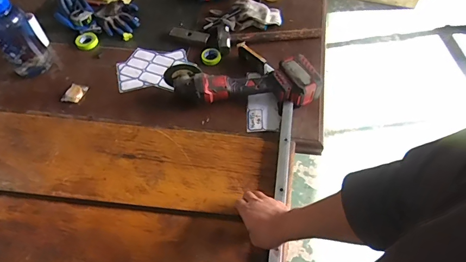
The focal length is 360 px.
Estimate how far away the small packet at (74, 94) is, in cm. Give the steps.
Edge pixels: (60, 100), (89, 87)
True size ~ 8.8 cm
Size in the image = sqrt((89 - 60)**2 + (100 - 87)**2) = 32 px
Depth = focal length * true size / size in the image = 360 * 8.8 / 32 = 99.0 cm
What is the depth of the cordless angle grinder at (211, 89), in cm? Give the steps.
Edge pixels: (177, 93), (319, 73)
True size ~ 37.5 cm
Size in the image = sqrt((319 - 177)**2 + (93 - 73)**2) = 143 px
Depth = focal length * true size / size in the image = 360 * 37.5 / 143 = 94.4 cm
